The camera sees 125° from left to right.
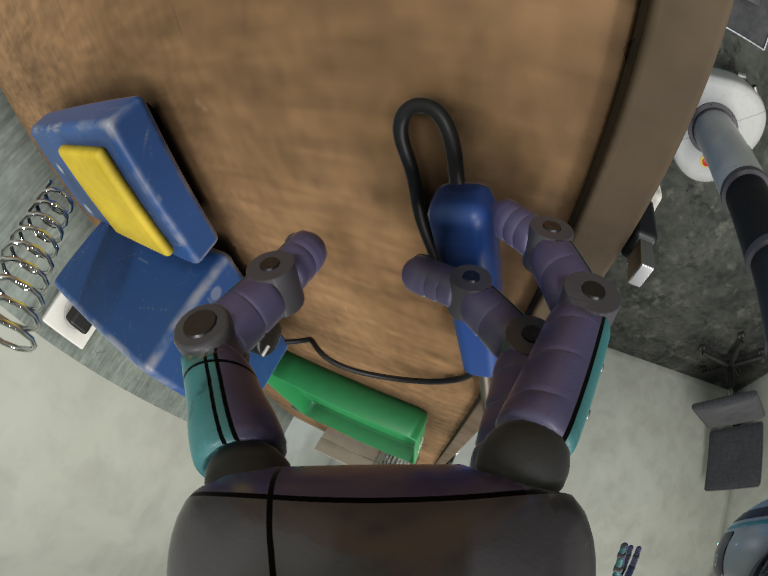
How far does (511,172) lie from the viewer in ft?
0.268

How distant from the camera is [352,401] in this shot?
0.299 meters

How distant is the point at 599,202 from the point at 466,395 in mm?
181

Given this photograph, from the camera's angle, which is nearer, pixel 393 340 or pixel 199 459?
pixel 199 459

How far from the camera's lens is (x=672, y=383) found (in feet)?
6.358

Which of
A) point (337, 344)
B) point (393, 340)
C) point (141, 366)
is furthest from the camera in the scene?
point (337, 344)

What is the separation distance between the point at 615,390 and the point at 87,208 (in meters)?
2.659

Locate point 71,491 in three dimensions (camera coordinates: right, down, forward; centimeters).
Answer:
(-58.7, 38.2, 39.6)

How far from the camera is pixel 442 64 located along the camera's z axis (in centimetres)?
6.6

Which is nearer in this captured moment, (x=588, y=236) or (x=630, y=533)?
(x=588, y=236)

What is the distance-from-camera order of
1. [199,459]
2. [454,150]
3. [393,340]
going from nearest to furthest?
1. [199,459]
2. [454,150]
3. [393,340]

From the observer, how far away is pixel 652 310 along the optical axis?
169.5 centimetres

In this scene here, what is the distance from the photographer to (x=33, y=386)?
32.9cm

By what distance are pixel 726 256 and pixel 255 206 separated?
2027 mm

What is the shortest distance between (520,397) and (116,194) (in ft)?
0.511

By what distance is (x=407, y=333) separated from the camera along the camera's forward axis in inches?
7.24

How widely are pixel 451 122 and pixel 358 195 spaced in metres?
0.048

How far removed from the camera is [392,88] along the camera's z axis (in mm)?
76

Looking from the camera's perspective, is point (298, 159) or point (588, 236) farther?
point (298, 159)

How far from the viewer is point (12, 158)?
0.688ft

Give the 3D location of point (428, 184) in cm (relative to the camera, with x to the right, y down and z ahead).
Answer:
(1.3, -3.0, 9.7)

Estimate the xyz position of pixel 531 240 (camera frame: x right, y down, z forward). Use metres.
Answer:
(0.033, -0.011, 0.074)

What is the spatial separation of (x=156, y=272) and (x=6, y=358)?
429 millimetres
